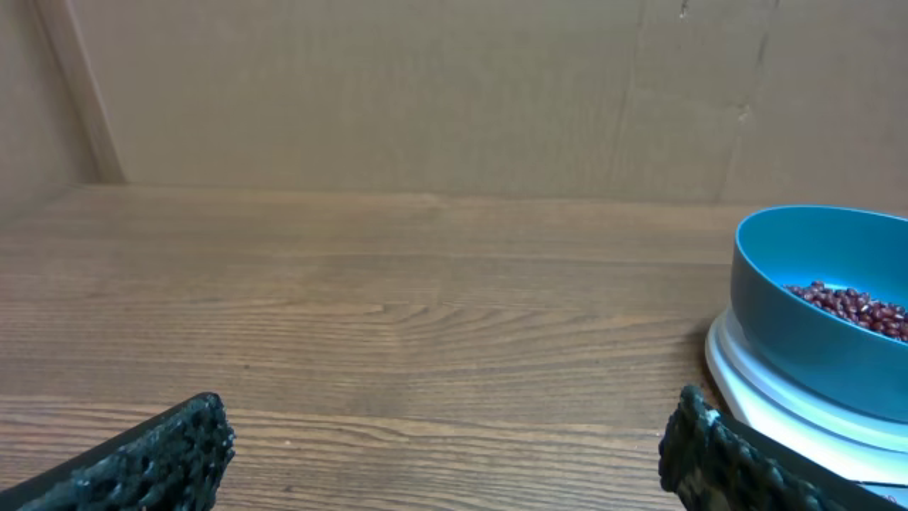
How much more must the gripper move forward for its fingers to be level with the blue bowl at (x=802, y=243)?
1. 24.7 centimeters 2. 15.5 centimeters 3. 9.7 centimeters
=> 1
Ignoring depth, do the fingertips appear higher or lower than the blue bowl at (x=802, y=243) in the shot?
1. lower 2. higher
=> 1
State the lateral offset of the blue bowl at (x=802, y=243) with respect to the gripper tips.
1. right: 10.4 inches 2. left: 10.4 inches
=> 1
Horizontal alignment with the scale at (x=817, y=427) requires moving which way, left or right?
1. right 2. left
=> 1
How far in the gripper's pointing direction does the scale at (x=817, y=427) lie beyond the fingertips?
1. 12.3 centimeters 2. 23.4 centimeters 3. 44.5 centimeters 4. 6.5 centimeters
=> 1
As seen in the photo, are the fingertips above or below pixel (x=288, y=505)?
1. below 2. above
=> 2
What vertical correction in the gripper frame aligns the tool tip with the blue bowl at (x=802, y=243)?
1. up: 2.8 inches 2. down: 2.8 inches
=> 2
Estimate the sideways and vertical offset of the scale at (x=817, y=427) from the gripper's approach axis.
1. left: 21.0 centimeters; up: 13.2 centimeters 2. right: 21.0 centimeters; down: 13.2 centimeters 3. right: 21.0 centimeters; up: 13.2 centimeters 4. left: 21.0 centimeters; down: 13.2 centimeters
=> 2
